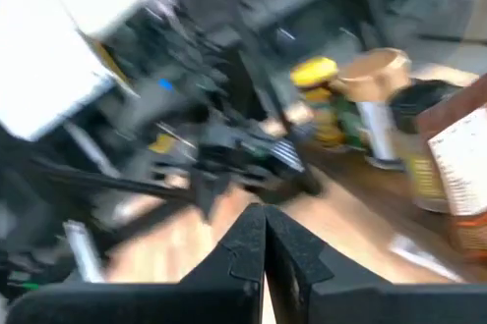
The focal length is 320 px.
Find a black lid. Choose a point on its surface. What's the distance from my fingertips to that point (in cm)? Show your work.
Where the fingertips would meet: at (265, 216), depth ≈ 10.9 cm
Black lid: at (427, 92), depth ≈ 23.8 cm
Ahead = object depth - fingertip depth = 23.8 - 10.9 = 12.9 cm
Right of the fingertips ≈ 13.5 cm
Down from the fingertips ≈ -7.1 cm
Distance = √(ahead² + right² + down²) = √(12.9² + 13.5² + (-7.1)²) = 20.0 cm
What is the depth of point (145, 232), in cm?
70.4
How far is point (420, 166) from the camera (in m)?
0.25
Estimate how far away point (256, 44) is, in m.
0.42
